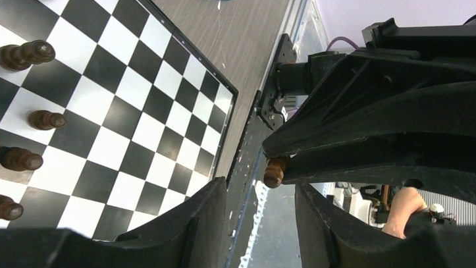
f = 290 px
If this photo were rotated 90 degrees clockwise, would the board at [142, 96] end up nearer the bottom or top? Top.
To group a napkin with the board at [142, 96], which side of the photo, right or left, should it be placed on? Left.
